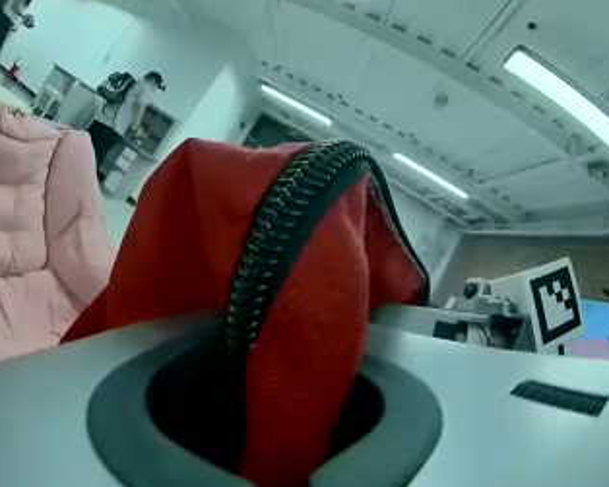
1. If I'm looking through this camera, how far away is the spot at pixel (84, 235) in millimeters?
811 mm from the camera.
2. what depth is the spot at pixel (481, 301) at
Answer in millimeters.
Its depth is about 257 mm.
3. How far is the spot at pixel (96, 202) away from the spot at pixel (452, 146) in millimeters?
Roughly 4130 mm in a straight line.
4. The spot at pixel (20, 158) from the spot at pixel (84, 235), distance in millimeters?
328 mm
